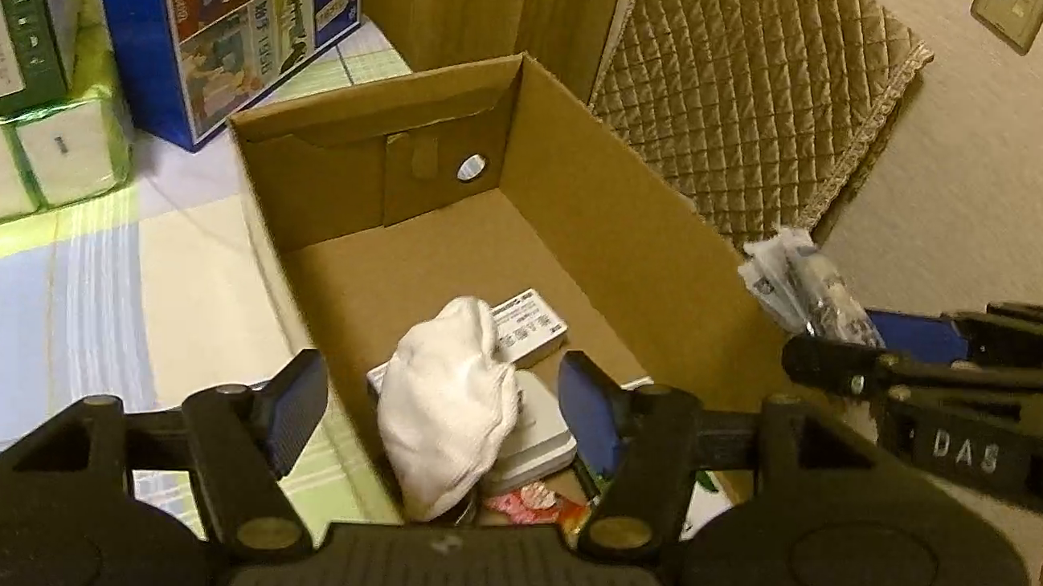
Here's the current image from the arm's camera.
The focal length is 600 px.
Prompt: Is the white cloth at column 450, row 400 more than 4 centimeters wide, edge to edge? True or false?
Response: True.

